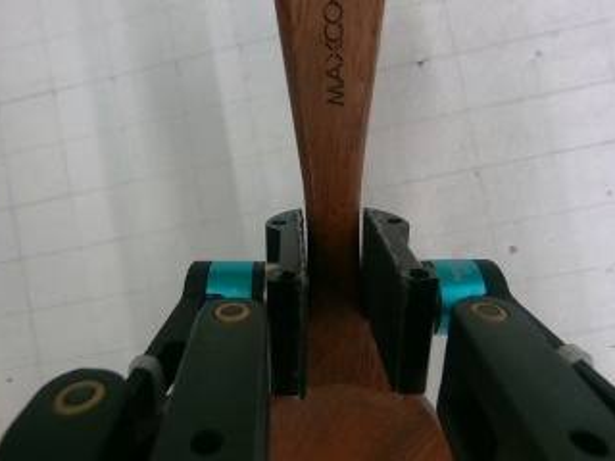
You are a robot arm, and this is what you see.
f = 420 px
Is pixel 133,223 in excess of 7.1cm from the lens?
Yep.
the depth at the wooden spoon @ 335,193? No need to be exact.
The distance between the lens and the wooden spoon @ 335,193 is 8cm.
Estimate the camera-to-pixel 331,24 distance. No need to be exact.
The range from the camera to pixel 331,24 is 7cm.
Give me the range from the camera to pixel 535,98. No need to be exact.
The range from the camera to pixel 535,98 is 14cm.
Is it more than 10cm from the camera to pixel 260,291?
Nope.
